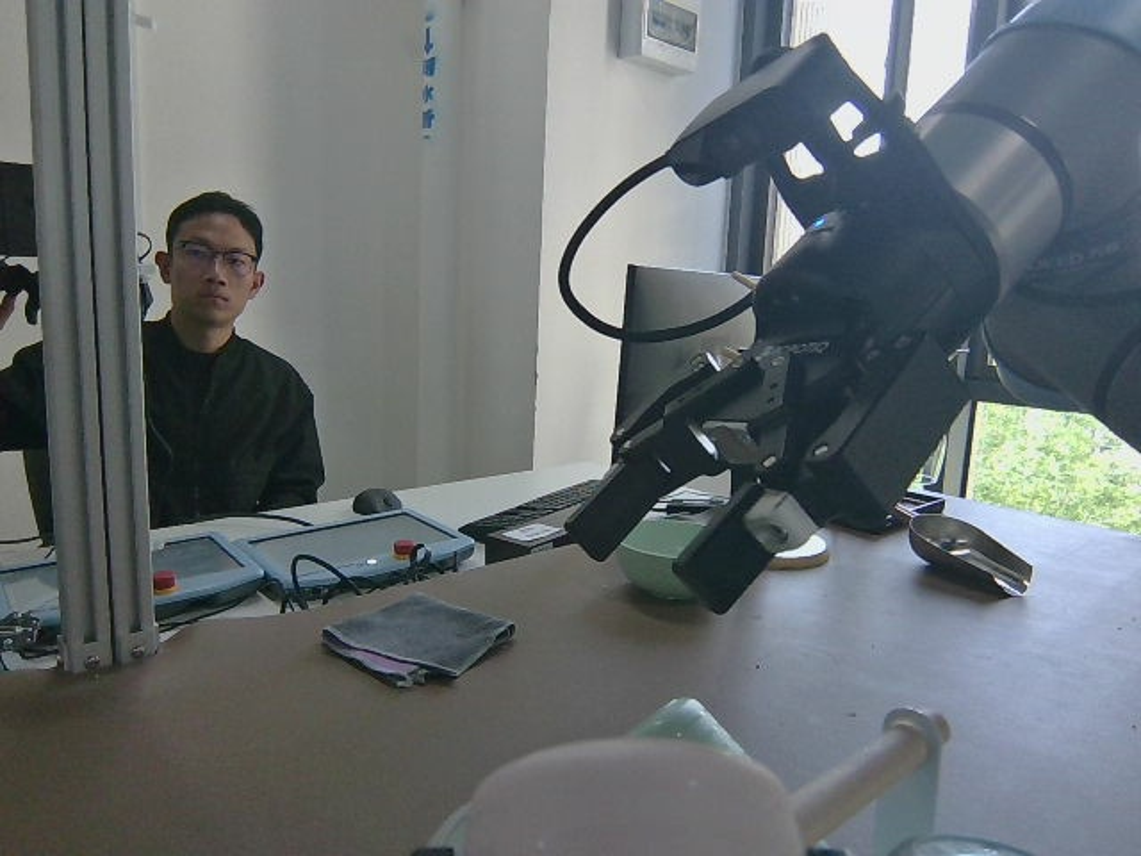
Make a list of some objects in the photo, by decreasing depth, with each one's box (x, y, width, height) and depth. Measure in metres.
black computer mouse: [351, 487, 52, 28]; 1.467 m
black keyboard: [458, 480, 141, 62]; 1.356 m
computer monitor: [615, 264, 139, 162]; 1.097 m
metal scoop: [909, 514, 123, 82]; 1.003 m
green bowl: [617, 519, 85, 82]; 0.822 m
gray cloth: [323, 592, 192, 95]; 0.709 m
aluminum profile post: [25, 0, 134, 672]; 0.579 m

